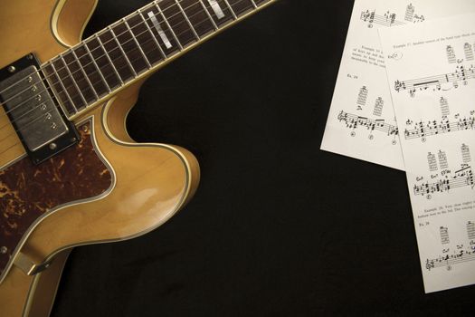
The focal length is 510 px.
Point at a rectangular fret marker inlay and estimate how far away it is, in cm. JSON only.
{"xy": [159, 30], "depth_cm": 45.9}
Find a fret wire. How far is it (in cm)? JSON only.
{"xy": [109, 59], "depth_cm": 46.7}
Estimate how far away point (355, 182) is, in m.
0.581
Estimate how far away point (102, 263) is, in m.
0.586
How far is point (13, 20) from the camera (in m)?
0.490
